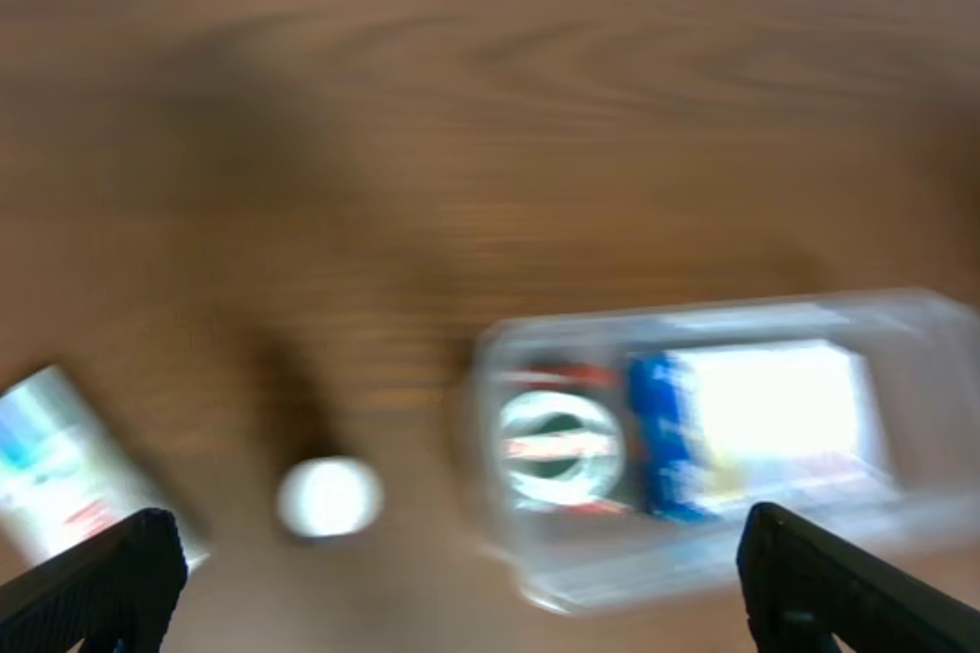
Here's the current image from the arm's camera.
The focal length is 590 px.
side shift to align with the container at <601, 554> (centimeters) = right 9.8
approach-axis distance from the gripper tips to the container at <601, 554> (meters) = 0.201
